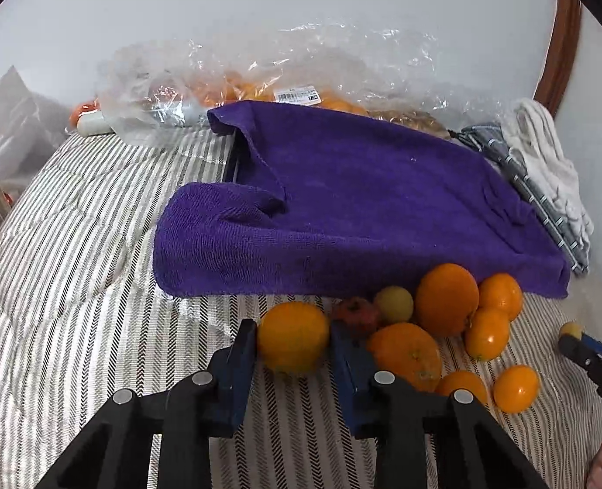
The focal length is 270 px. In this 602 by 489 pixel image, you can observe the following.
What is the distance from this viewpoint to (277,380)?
4.38 inches

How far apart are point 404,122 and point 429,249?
291 millimetres

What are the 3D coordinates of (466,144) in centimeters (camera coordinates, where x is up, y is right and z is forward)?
(17.3, 28.3, 37.2)

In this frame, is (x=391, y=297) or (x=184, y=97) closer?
(x=391, y=297)

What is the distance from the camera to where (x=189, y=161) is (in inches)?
8.68

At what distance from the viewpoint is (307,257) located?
5.03 inches

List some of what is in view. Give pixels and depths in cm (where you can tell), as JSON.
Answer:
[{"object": "pale yellow fruit", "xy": [393, 304], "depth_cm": 13.1}, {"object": "large orange", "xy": [292, 336], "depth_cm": 10.0}, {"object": "dark red fruit", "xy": [356, 314], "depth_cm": 12.3}, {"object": "clear plastic bag", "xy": [262, 83]}, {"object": "purple towel", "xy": [362, 201], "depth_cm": 20.9}]

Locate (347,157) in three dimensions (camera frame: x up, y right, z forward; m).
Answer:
(0.088, 0.047, 0.259)

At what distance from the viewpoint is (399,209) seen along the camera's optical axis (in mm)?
213

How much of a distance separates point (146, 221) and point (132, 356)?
96 millimetres

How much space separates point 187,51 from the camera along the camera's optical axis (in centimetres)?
25.3

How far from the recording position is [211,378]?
7.3cm

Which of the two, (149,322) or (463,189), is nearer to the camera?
(149,322)

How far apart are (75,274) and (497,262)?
0.912ft

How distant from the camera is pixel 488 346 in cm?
11.9

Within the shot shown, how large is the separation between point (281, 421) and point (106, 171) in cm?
24.7

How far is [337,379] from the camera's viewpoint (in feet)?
0.287

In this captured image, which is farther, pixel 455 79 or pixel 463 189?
pixel 455 79
